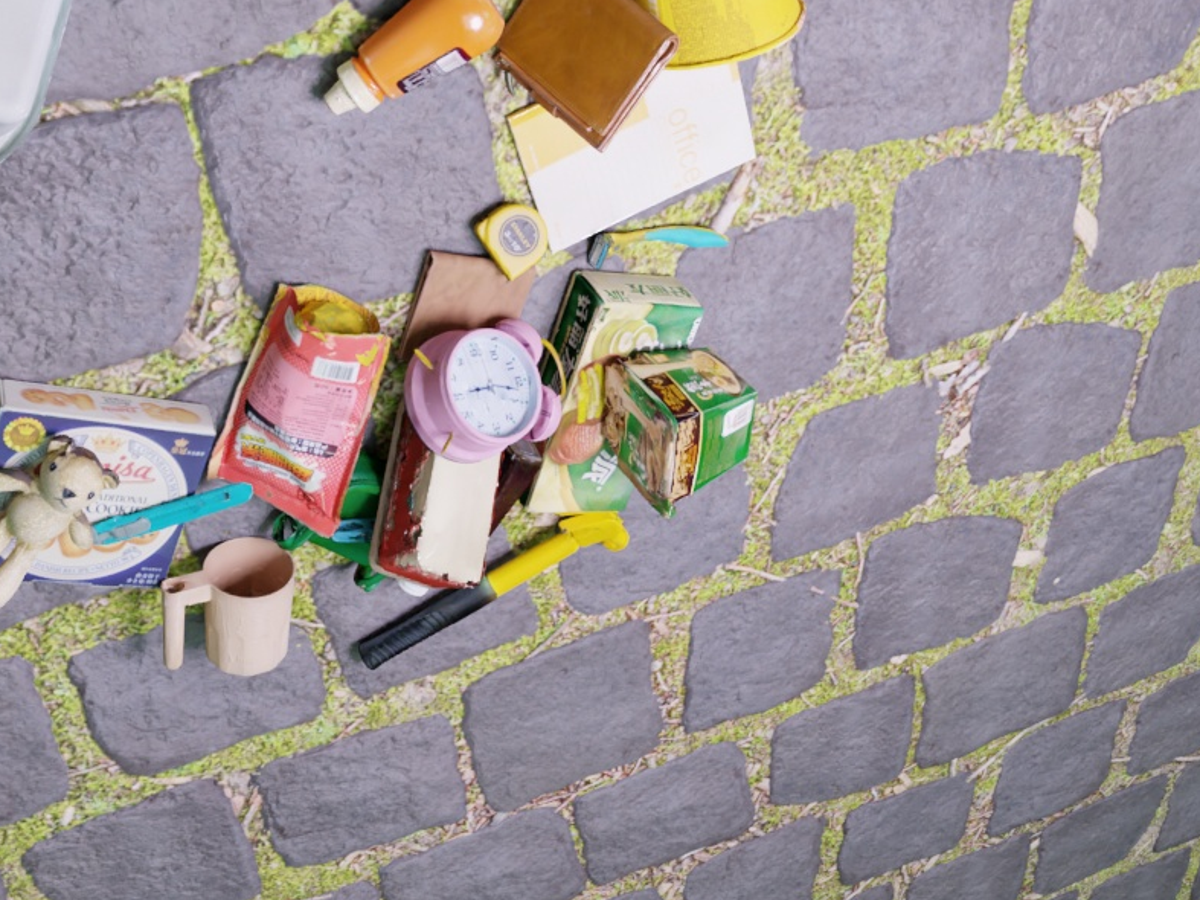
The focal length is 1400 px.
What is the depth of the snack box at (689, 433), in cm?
125.8
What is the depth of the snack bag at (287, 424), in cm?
120.4
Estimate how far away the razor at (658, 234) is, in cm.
126.9
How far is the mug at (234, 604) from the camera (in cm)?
130.1
